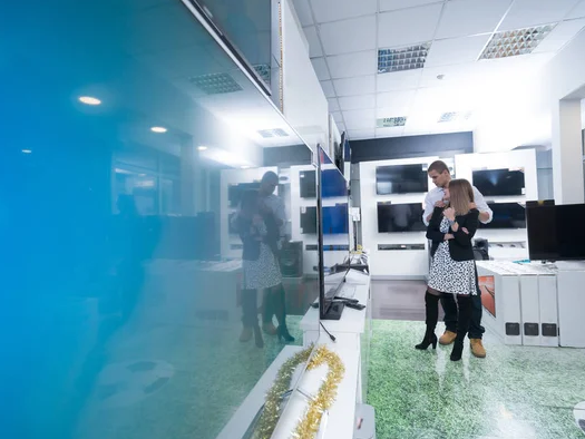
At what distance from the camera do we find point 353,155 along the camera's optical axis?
291 inches

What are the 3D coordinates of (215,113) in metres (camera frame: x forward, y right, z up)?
(0.55, -0.14, 0.20)

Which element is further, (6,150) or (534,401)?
(534,401)

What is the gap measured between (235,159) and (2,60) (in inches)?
15.0

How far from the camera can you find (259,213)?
700 millimetres

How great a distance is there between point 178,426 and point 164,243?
27 centimetres

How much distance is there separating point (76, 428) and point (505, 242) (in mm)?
6875

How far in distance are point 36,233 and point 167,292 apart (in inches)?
7.4

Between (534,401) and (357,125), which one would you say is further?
(357,125)

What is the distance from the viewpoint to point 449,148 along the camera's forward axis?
22.4 feet

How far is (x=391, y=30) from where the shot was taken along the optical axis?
10.5ft

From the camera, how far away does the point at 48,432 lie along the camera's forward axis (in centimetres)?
26

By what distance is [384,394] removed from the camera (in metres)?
2.06

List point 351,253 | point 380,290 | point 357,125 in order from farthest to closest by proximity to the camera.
point 357,125 > point 380,290 > point 351,253

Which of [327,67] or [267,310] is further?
[327,67]

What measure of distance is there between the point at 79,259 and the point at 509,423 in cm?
246

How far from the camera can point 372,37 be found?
3.32m

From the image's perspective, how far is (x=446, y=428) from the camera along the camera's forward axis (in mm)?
1720

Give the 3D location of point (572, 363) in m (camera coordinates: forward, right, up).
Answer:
(2.41, 2.43, -1.25)

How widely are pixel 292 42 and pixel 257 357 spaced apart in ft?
5.98

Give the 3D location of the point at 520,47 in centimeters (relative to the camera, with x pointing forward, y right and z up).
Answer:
(359, 296, 222)

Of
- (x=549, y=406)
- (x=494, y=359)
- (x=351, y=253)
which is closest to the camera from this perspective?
(x=549, y=406)

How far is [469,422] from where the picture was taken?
5.76 feet
